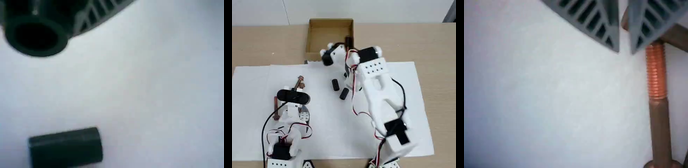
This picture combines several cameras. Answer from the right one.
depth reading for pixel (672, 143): 6.0 in
